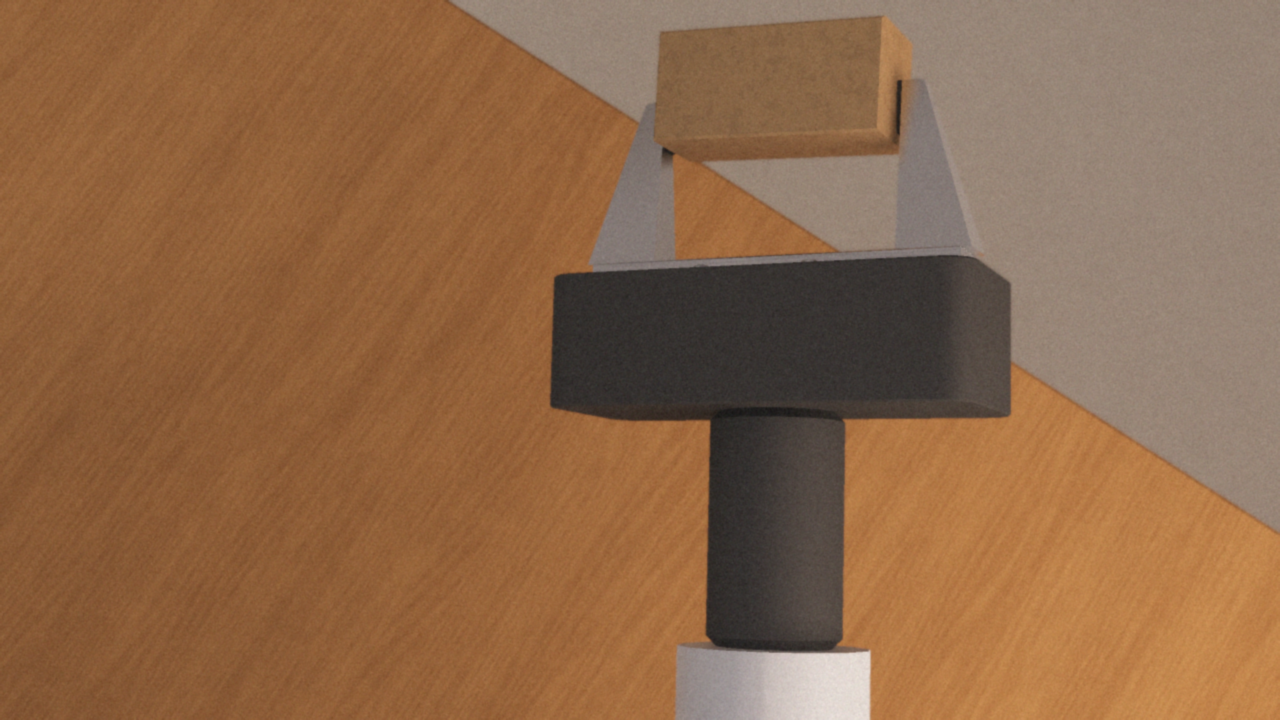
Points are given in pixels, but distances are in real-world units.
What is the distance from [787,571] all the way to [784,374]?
2.25 inches

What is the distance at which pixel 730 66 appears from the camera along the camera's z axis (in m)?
0.52

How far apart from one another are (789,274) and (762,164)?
1210mm

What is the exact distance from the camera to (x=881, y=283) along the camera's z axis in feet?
1.56

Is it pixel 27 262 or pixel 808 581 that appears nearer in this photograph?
pixel 808 581

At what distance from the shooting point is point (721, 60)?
0.52 metres

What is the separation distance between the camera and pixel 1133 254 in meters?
1.70

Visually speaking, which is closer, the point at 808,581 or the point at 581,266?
the point at 808,581

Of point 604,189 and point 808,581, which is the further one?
point 604,189

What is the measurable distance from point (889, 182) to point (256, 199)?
3.465 feet

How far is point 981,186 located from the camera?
169.8 cm

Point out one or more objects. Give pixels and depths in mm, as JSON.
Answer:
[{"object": "box", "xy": [781, 90], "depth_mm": 509}]

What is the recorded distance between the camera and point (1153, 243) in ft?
5.59

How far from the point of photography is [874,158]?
1.69 m

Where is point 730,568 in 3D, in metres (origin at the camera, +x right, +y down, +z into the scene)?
(0.026, 0.061, 0.495)

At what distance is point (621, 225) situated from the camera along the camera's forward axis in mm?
536

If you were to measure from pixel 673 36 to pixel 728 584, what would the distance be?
170 millimetres

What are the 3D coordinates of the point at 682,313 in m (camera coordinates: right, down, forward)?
(0.013, -0.014, 0.499)
